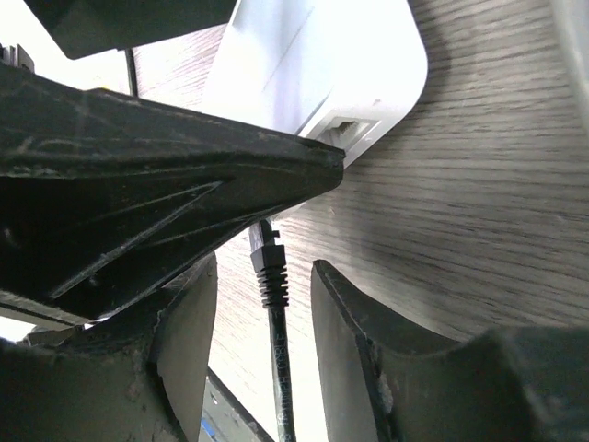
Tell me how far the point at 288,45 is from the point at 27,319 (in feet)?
0.312

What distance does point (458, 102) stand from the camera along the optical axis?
0.356 feet

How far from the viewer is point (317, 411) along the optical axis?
0.657ft

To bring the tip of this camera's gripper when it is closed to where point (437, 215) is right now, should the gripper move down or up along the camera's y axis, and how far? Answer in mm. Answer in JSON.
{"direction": "up", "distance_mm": 19}

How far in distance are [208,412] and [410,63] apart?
0.354 meters

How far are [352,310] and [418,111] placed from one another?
63mm

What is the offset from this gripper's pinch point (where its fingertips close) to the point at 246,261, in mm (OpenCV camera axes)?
(-15, 6, 85)

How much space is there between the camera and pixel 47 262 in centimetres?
8.2

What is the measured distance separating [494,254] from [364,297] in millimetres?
37

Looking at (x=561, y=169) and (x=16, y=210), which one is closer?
(x=16, y=210)

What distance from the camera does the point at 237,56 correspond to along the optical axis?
0.139 m

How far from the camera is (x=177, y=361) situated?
0.086 m

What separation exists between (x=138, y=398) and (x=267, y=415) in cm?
21.5

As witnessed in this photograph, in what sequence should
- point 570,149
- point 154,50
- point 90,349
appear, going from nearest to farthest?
point 90,349, point 570,149, point 154,50

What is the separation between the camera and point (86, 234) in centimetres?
8.6

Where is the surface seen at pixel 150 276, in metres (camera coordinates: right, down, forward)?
(-0.039, 0.015, 0.104)

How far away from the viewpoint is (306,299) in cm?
18.8

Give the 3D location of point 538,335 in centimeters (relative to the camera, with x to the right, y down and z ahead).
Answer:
(2.1, 1.0, 3.5)

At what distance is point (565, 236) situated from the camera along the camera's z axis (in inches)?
3.72

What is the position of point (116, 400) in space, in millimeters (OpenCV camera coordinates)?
(-25, 25, 54)

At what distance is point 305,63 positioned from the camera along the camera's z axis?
101 millimetres

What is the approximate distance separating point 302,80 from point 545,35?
0.178 ft

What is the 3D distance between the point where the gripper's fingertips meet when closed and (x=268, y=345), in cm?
10.0

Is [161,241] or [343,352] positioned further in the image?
[161,241]

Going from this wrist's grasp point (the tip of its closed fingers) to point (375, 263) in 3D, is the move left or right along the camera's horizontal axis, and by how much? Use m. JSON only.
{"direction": "right", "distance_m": 0.043}

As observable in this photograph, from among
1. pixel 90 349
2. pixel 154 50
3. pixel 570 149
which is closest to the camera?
pixel 90 349

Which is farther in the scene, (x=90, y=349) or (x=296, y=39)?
(x=296, y=39)
